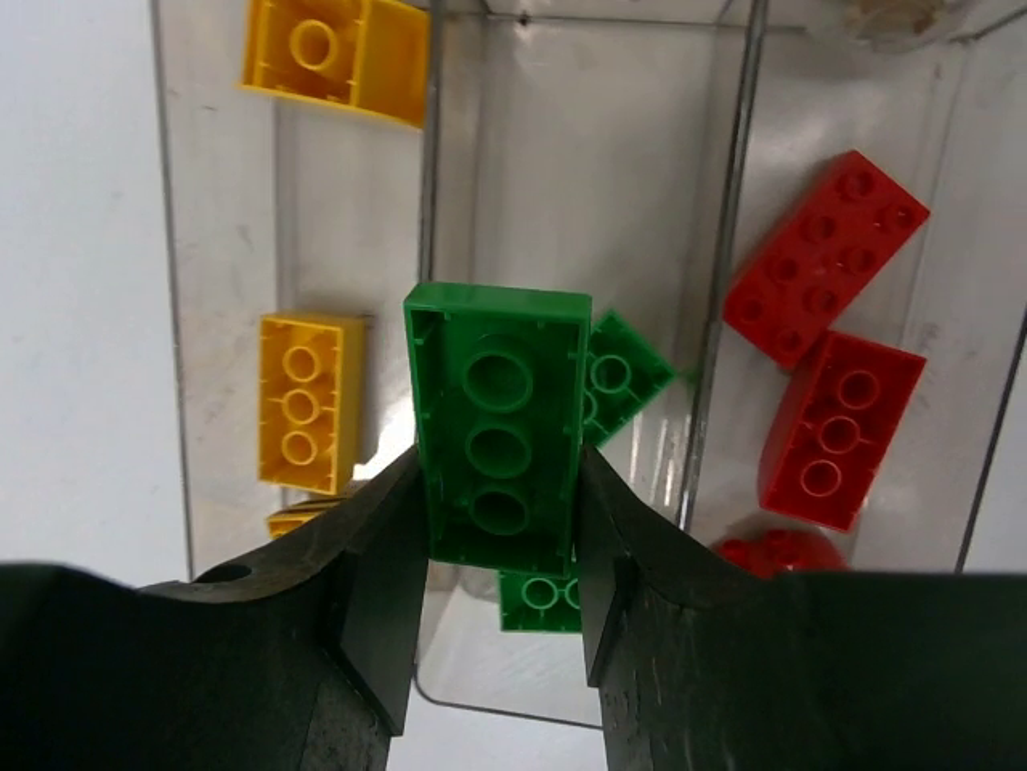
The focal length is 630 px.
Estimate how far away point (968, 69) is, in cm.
20.0
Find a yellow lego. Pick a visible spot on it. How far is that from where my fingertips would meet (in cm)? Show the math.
Where the fingertips would meet: pixel (502, 462), depth: about 14.9 cm
Yellow lego: pixel (312, 354), depth: about 22.4 cm
Forward = object depth - fingertip depth = 22.4 - 14.9 = 7.5 cm
Right of the fingertips: about -7.1 cm
Down from the fingertips: about -2.9 cm
Distance = sqrt(forward^2 + right^2 + down^2) = sqrt(7.5^2 + (-7.1)^2 + (-2.9)^2) = 10.7 cm
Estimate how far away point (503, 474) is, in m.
0.127
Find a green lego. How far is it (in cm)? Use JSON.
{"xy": [536, 603], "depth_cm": 23.0}
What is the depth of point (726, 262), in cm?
17.0
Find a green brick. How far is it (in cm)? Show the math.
Location: (498, 354)
Edge pixels: (417, 423), (580, 435)
Apparent size = sqrt((580 - 417)^2 + (435 - 423)^2) = 163 px
Physical size: about 3.2 cm
Distance = focal length * physical size / apparent size = 630 * 3.2 / 163 = 12.4 cm
